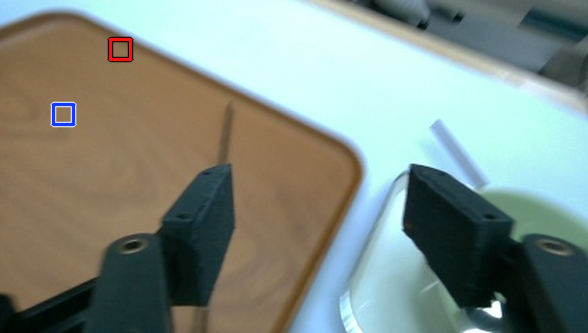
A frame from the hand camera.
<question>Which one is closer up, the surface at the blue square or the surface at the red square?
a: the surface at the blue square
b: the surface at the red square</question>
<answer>a</answer>
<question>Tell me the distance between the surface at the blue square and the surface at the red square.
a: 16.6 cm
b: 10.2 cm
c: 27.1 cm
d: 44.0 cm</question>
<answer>b</answer>
